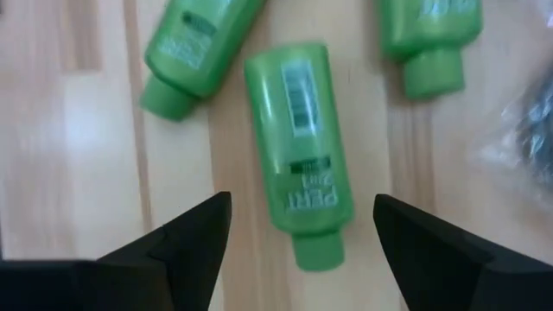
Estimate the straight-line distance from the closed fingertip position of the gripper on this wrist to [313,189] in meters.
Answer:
0.010

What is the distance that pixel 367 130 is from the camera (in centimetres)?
13.5

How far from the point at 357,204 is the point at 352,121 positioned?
0.041m

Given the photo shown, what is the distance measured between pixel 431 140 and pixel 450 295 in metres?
0.082

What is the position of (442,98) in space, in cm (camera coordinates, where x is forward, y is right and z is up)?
(12.9, 7.7, 2.7)

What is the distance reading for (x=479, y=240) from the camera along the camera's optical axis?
0.069 meters

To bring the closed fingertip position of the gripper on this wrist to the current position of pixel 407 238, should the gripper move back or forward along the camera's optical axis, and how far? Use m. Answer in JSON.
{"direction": "back", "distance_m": 0.026}

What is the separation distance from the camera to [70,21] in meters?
0.159

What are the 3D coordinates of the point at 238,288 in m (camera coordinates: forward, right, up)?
(0.150, -0.020, -0.070)

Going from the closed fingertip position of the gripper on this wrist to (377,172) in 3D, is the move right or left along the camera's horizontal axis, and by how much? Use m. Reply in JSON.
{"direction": "right", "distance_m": 0.038}

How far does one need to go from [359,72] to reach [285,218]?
7.7cm

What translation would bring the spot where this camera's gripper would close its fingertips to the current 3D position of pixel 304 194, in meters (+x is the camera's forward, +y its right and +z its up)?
(0.007, 0.001, 0.003)

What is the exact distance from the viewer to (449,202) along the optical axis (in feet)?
0.429

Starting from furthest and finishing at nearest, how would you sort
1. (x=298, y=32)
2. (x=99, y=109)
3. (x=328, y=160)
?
(x=99, y=109) > (x=298, y=32) > (x=328, y=160)

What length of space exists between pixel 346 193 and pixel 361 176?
22 millimetres

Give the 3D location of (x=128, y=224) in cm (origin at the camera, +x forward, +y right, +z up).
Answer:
(15.9, -8.5, -3.8)

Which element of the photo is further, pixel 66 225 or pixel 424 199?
pixel 66 225

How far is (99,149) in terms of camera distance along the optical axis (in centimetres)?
16.0

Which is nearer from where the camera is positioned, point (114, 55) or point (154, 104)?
point (154, 104)

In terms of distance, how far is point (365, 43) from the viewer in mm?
133

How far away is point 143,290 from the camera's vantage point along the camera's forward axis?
51 millimetres

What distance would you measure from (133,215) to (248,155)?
76 millimetres

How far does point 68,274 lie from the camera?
0.036m

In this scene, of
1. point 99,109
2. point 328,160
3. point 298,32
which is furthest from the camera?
point 99,109

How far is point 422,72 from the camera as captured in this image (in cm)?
11.2

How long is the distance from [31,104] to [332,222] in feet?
0.609
